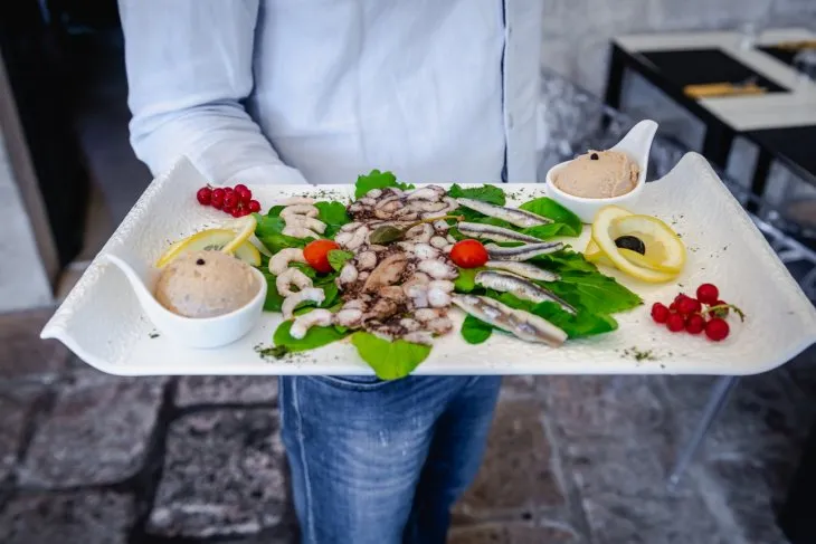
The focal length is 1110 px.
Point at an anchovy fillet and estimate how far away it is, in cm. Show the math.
Location: (512, 320)
Endpoints: (454, 297), (566, 340)
Apparent size = √((566 - 454)² + (340 - 297)²) = 120 px
Physical size ≈ 6.9 cm
Depth = focal length × physical size / apparent size = 1110 × 6.9 / 120 = 63.8 cm
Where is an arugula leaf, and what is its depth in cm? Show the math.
Location: (595, 292)
Endpoints: (542, 284), (642, 303)
Apparent size = √((642 - 542)² + (303 - 284)²) = 102 px
Physical size ≈ 6.2 cm
Depth = focal length × physical size / apparent size = 1110 × 6.2 / 102 = 67.5 cm
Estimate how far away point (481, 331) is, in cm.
64.9
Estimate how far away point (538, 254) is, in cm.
70.4
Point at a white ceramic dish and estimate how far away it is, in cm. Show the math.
Location: (183, 324)
Endpoints: (104, 257), (248, 332)
Apparent size = √((248 - 104)² + (332 - 257)²) = 162 px
Physical size ≈ 9.2 cm
Depth = focal length × physical size / apparent size = 1110 × 9.2 / 162 = 63.0 cm
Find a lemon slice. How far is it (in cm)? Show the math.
Location: (211, 245)
Endpoints: (162, 254), (254, 246)
Apparent size = √((254 - 162)² + (254 - 246)²) = 92 px
Physical size ≈ 5.7 cm
Depth = focal length × physical size / apparent size = 1110 × 5.7 / 92 = 68.8 cm
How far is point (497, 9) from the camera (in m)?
0.809
